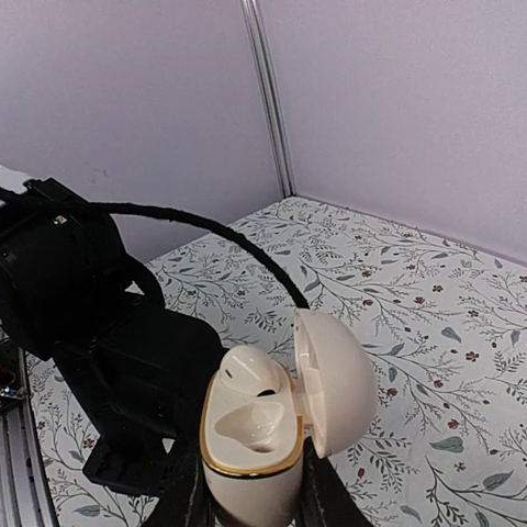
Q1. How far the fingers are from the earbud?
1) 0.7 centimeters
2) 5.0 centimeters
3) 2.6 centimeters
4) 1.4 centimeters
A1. 3

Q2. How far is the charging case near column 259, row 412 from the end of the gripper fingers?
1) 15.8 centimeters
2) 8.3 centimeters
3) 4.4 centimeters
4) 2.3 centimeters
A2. 4

